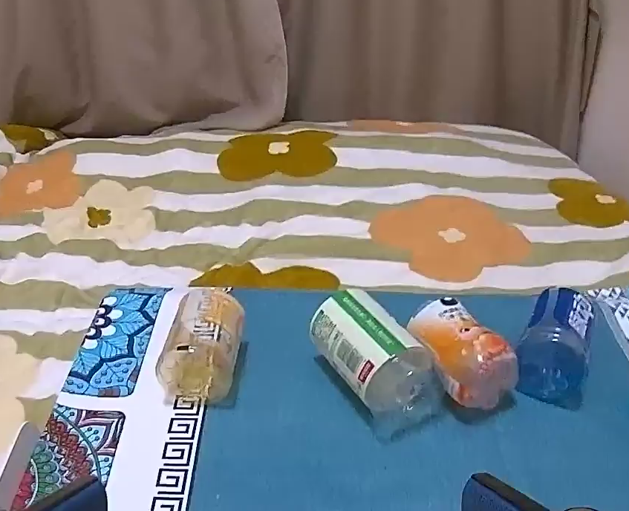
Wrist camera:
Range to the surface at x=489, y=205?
1.082 m
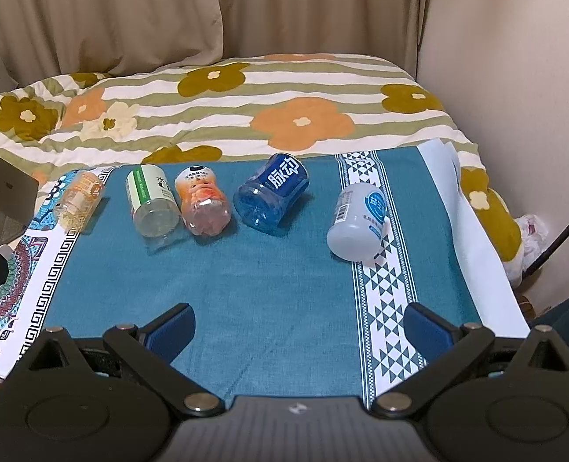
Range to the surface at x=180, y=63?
1.290 m
